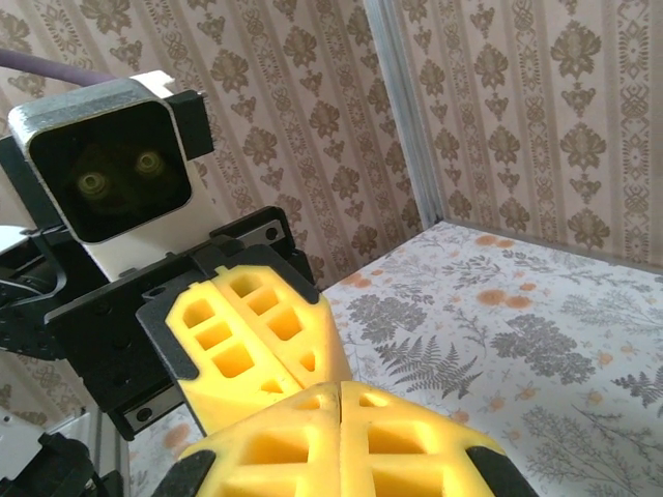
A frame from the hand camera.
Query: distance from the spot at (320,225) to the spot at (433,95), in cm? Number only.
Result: 34.3
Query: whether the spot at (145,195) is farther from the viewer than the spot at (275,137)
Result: No
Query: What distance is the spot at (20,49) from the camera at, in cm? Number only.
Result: 56.3
